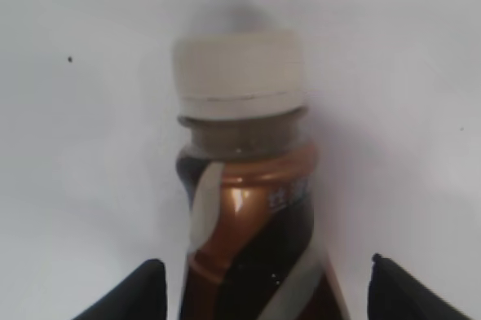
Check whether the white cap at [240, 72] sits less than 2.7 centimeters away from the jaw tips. No.
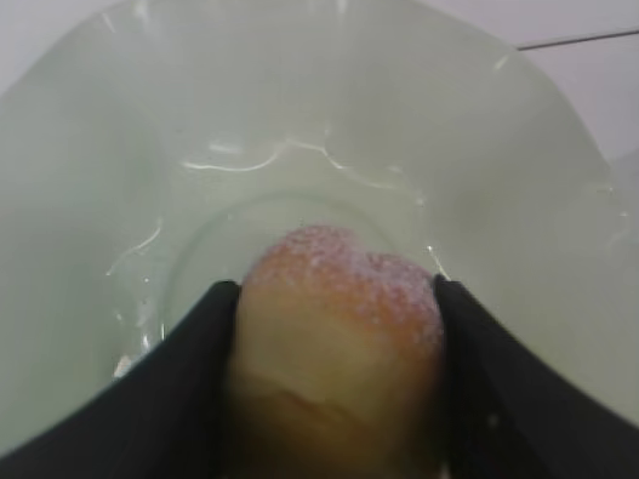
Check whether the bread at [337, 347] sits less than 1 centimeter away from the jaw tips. No.
